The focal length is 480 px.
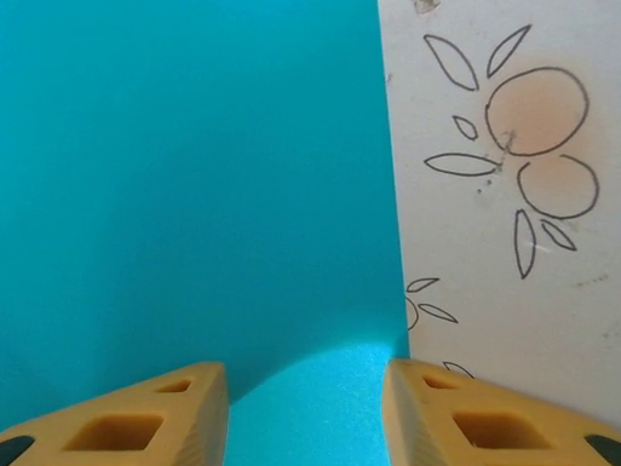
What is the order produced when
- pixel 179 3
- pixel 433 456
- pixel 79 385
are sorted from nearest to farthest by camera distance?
1. pixel 433 456
2. pixel 179 3
3. pixel 79 385

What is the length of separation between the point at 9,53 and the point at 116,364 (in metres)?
0.071

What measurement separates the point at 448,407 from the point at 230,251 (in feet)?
0.163

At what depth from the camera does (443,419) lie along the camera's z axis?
0.230ft

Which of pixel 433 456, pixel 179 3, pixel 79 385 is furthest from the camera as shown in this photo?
pixel 79 385

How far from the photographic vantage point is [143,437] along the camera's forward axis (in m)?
0.075

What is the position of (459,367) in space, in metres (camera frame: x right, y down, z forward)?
(0.025, 0.023, 0.083)

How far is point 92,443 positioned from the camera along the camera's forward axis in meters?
0.070

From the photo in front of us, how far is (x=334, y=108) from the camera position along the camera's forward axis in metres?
0.079

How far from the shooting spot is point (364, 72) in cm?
7.4

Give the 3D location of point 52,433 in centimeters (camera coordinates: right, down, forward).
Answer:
(-3.6, 2.8, 6.6)

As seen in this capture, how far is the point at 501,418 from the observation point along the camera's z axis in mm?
73

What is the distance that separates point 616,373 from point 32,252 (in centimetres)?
11.2

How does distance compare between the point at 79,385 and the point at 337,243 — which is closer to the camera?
the point at 337,243

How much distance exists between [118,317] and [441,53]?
86mm

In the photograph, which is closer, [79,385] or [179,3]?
[179,3]

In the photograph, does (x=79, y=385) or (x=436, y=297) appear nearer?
(x=436, y=297)

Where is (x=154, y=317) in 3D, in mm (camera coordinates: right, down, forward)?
(-34, 19, 106)

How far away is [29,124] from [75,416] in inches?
2.50

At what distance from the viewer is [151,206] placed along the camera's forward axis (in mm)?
101

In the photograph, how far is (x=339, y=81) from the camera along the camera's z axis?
3.04 inches

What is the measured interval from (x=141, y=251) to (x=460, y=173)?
0.069 meters

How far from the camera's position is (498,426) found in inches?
2.93
